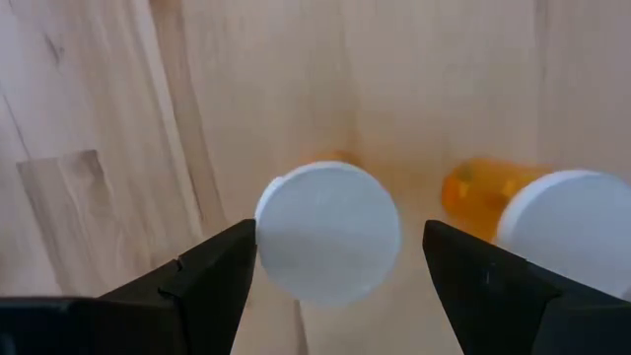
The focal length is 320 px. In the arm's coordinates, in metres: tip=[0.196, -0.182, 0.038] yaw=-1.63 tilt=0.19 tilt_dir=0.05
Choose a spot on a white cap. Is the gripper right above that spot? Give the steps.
White cap: at (327, 215)
Where the gripper would land: (347, 235)
Offset right in the image ≈ -0.007 m
Offset up in the image ≈ 0.011 m
Image right, in the arm's axes = (cos(yaw), sin(yaw)) = (cos(-1.63), sin(-1.63)) = (-0.059, -0.998)
Image up, in the arm's axes = (-sin(yaw), cos(yaw)) = (0.998, -0.059)
Move = offset right × image right + offset up × image up = -0.007 × (-0.059, -0.998) + 0.011 × (0.998, -0.059) = (0.011, 0.006) m
New position = tip + move = (0.196, -0.182) + (0.011, 0.006) = (0.207, -0.176) m
Length of the move = √(0.011² + 0.006²) = 0.013 m
Lined up (within 0.02 m)? 0.013 < 0.02, so yes
